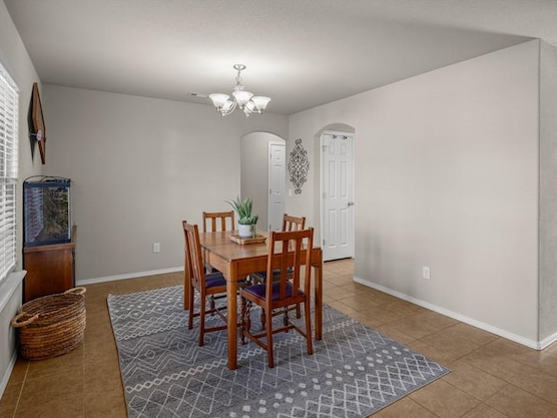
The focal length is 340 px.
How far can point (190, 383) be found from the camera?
7.41 feet

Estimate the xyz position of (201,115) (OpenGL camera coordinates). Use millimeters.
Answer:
(-1113, 1356, -5049)

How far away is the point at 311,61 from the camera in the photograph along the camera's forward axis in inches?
126

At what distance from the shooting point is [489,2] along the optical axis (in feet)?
6.90

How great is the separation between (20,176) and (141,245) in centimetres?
209

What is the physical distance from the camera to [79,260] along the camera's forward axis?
4380mm

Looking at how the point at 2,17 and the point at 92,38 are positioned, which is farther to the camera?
the point at 92,38

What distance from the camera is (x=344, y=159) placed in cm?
569

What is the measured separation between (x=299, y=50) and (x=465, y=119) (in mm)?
1652

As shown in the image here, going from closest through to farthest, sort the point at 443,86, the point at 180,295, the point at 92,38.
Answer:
1. the point at 92,38
2. the point at 443,86
3. the point at 180,295

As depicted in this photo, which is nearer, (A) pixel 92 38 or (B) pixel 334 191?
(A) pixel 92 38

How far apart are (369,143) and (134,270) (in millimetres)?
3511

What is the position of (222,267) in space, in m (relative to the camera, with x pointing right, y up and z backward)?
(-0.41, -0.43, -2.59)

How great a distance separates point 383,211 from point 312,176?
1585mm

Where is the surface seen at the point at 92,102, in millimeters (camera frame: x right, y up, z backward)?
(-2313, 1323, -4355)

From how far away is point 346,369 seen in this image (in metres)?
2.39

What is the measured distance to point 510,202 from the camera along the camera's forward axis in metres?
2.84

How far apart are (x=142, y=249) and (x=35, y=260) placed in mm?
1839

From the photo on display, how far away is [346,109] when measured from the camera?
4.58m

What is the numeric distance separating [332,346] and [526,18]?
107 inches

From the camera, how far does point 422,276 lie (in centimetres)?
361

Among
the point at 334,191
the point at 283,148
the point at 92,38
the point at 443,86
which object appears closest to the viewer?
the point at 92,38

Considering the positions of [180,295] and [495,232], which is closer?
[495,232]
